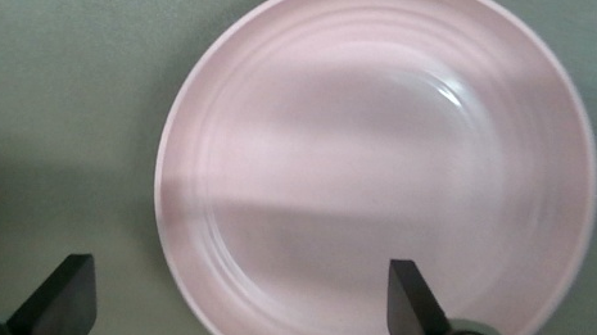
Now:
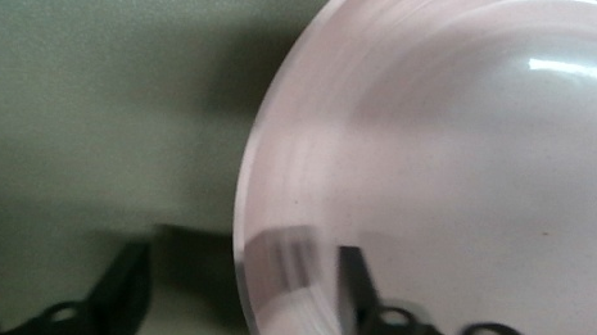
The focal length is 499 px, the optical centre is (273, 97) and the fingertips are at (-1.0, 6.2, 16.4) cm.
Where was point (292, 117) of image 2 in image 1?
[193, 119]
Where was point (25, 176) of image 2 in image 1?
[24, 159]
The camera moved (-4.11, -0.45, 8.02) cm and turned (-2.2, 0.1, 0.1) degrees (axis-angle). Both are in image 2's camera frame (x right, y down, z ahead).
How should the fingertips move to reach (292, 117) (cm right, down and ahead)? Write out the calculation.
In image 1: (193, 119)
Lens distortion: small
With the camera's turn undone = (193, 119) rotated by (2.2, -0.1, -0.1) degrees = (192, 100)
Disparity in x = 192 - 292 = -100 px
Pixels from centre = 192 - 273 = -81 px
Depth = (focal length * move right - pixels from centre * move ahead) / disparity = (499 * (-4.11) - (-81) * 8.02) / (-100) = (-2050.89 - (-649.62)) / (-100) = -1401.27 / (-100) = 14.0 cm
Right of the camera = (x - centre x) * depth / focal length = (292 - 273) * 14.0 / 499 = 0.5 cm
Down from the camera = (y - centre y) * depth / focal length = (117 - 97) * 14.0 / 499 = 0.6 cm
Offset = (right, down, depth) - fingertips = (0.5, 0.6, 14.0) - (-1.0, 6.2, 16.4) = (1.5, -5.6, -2.4) cm
Between the fingers? no
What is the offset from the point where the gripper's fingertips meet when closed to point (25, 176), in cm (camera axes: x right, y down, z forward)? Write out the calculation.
In image 1: (24, 159)
Lens distortion: small
With the camera's turn undone = (24, 159) rotated by (2.2, -0.1, -0.1) degrees = (24, 140)
Disparity in y = 140 - 176 = -36 px
Pixels from centre = 140 - 97 = 43 px
Depth = (focal length * move down - pixels from centre * move ahead) / disparity = (499 * (-0.45) - 43 * 8.02) / (-36) = (-224.55 - 344.86) / (-36) = -569.41 / (-36) = 15.8 cm
Right of the camera = (x - centre x) * depth / focal length = (25 - 273) * 15.8 / 499 = -7.9 cm
Down from the camera = (y - centre y) * depth / focal length = (176 - 97) * 15.8 / 499 = 2.5 cm
Offset = (right, down, depth) - fingertips = (-7.9, 2.5, 15.8) - (-1.0, 6.2, 16.4) = (-6.9, -3.7, -0.6) cm
Between the fingers? no
